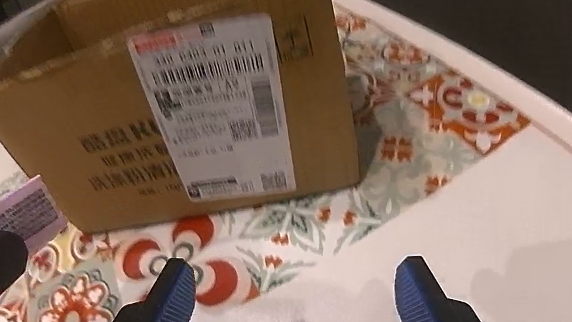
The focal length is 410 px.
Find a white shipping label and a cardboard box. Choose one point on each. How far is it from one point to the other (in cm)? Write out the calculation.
White shipping label: pixel (209, 80), depth ≈ 20.4 cm
Cardboard box: pixel (242, 116), depth ≈ 22.2 cm
Difference across the image ≈ 2.3 cm
Depth difference = 22.2 - 20.4 = 1.8 cm
Total distance = sqrt(difference across the image^2 + depth difference^2) = sqrt(2.3^2 + 1.8^2) = 2.9 cm
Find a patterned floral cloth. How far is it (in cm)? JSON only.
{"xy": [427, 122], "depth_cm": 30.6}
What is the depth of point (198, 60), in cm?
19.4
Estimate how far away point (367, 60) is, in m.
0.382
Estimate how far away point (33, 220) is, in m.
0.126
